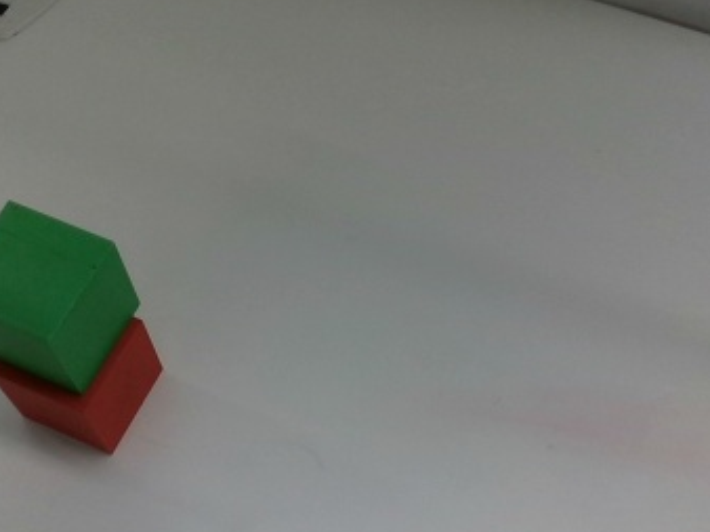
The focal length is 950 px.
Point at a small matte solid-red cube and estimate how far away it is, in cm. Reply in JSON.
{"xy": [91, 415], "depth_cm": 41.7}
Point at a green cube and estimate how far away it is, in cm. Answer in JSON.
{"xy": [38, 295], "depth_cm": 37.9}
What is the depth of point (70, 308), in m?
0.377
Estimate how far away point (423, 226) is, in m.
0.498
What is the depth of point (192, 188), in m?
0.518
